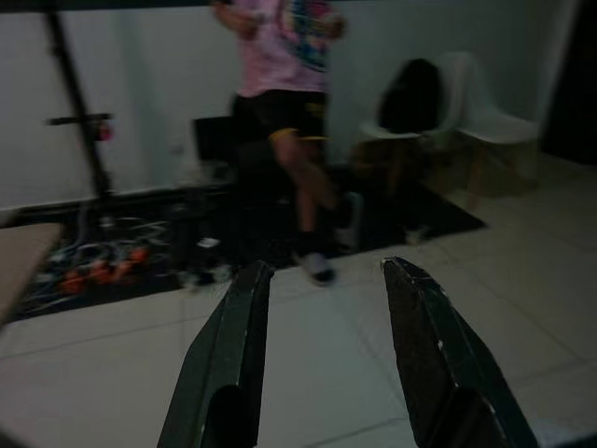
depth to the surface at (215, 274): 137.5 cm.
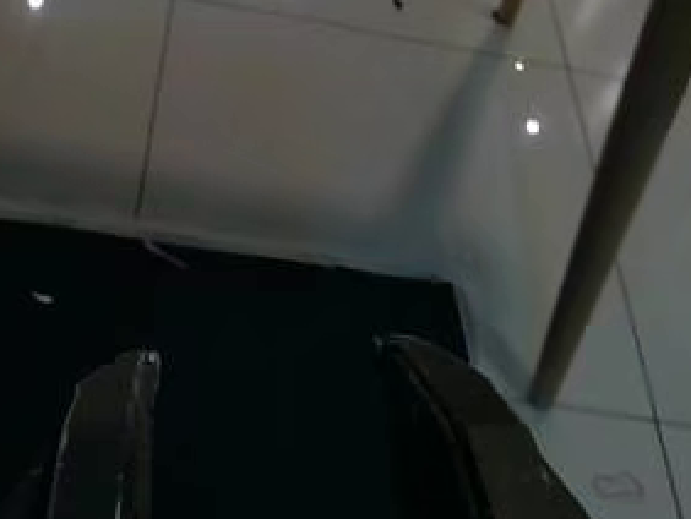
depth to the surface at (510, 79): 132.5 cm.
